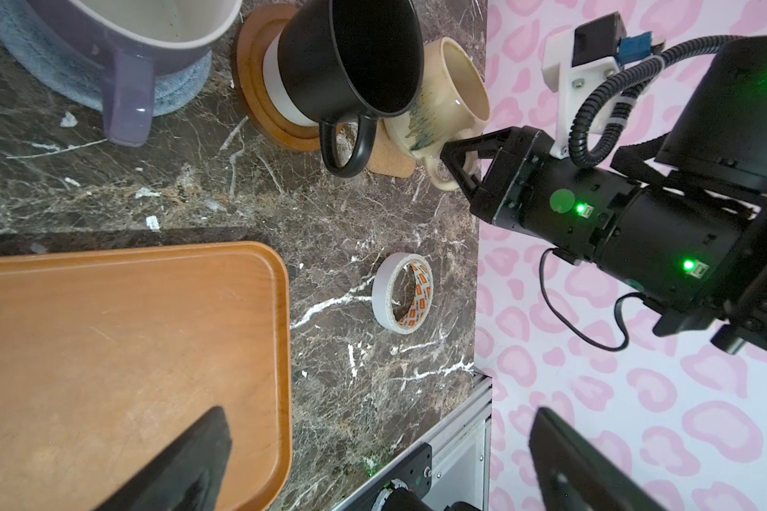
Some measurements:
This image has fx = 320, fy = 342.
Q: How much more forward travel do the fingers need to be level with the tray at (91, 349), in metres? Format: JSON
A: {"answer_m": 0.088}
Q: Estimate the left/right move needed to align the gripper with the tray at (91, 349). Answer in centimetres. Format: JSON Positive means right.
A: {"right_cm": -17.4}
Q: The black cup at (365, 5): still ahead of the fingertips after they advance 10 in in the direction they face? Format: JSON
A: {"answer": false}
